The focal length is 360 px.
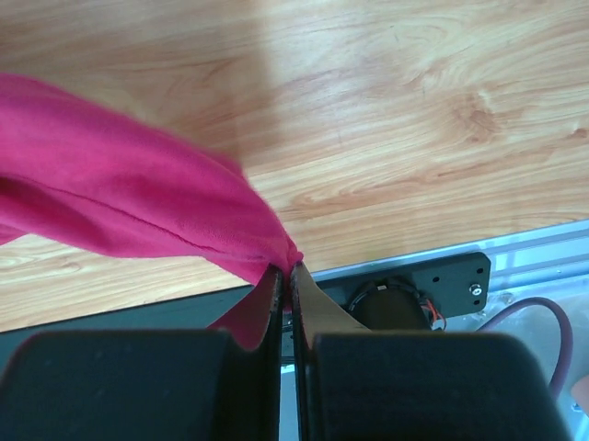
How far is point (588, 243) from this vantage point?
0.324 meters

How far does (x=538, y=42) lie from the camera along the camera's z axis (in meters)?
0.232

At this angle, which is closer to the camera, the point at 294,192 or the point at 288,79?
the point at 288,79

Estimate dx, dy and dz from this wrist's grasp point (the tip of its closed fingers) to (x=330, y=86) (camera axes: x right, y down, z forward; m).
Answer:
(0.028, -0.110, 0.091)

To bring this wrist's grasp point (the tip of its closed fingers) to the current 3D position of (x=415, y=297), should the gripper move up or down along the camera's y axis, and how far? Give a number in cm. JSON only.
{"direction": "down", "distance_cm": 4.9}

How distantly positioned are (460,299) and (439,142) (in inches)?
6.57

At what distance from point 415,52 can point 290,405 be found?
38.1 cm

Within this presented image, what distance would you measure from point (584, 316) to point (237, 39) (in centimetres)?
43.3

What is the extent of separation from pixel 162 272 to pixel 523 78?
0.318 meters

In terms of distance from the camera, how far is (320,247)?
0.310 meters

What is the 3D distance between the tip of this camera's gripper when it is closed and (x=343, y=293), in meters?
0.194

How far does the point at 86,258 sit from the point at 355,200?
0.764 feet

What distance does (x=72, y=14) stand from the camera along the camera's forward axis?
0.687 feet

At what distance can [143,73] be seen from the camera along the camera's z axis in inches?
9.02

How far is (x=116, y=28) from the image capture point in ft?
0.704

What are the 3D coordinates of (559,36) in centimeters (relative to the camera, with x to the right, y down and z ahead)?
(17.6, -12.0, 23.1)

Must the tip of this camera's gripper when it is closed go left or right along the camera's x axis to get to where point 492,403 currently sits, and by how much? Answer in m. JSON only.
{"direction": "right", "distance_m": 0.018}

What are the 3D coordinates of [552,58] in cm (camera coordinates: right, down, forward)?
(17.7, -10.9, 23.8)

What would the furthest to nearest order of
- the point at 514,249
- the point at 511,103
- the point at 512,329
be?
the point at 512,329 → the point at 514,249 → the point at 511,103

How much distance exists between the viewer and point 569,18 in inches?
8.89

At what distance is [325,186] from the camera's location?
280 millimetres

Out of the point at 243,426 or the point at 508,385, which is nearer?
the point at 508,385

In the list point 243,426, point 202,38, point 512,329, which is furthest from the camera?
point 512,329

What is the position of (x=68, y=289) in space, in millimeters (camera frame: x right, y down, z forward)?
(-200, 64, 318)

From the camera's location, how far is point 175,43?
0.221 m

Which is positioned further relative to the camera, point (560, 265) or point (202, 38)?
point (560, 265)

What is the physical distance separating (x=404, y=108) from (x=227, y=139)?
12.7 centimetres
